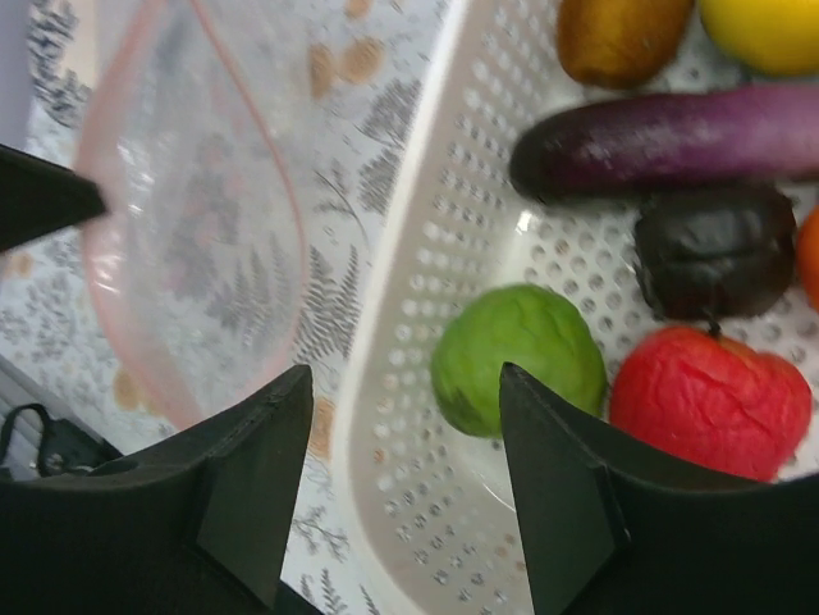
If arms enter from the left and right edges of the photo and the nearer arm always does the grasp, should the left arm take the eggplant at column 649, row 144?
No
In a per-half count of items, which half's total, left or right, does the eggplant not add to?
Left
